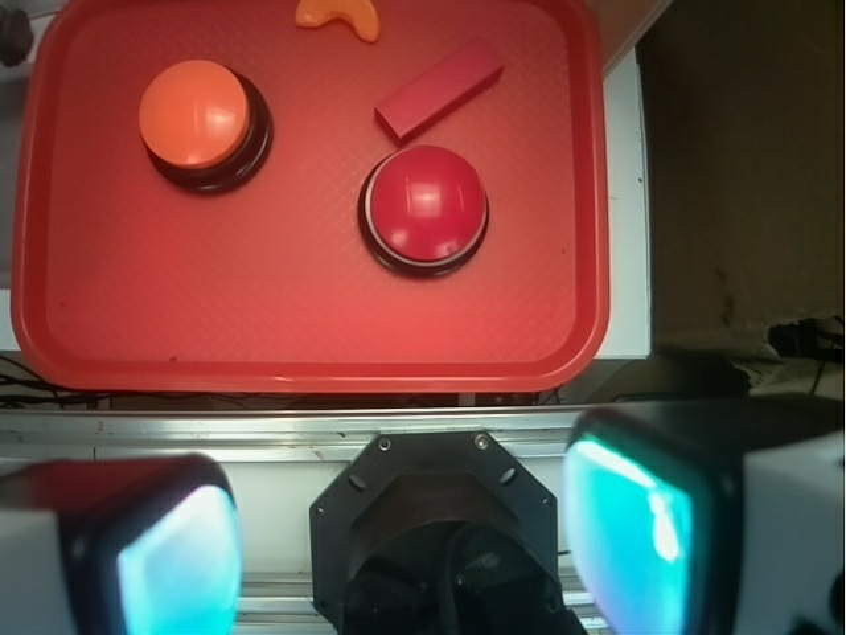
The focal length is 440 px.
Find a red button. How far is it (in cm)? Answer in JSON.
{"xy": [427, 207], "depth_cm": 26.8}
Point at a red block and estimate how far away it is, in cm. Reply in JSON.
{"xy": [438, 90], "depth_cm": 29.0}
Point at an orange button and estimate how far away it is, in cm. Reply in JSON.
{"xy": [198, 118], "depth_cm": 26.2}
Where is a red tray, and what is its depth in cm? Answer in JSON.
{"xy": [583, 266], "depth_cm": 29.8}
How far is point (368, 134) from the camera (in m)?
0.30
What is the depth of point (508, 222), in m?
0.30
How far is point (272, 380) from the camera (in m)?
0.28
